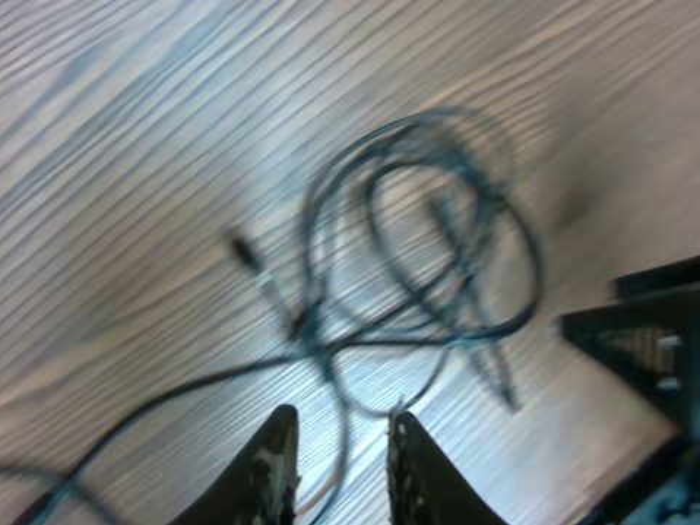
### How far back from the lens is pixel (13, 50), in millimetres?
234 mm

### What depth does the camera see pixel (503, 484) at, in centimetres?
37.4 cm

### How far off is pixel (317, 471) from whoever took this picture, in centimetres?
32.5 cm

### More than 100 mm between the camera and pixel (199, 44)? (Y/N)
Y

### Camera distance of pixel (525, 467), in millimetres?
377 mm

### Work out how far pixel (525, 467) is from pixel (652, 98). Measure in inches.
11.7 in

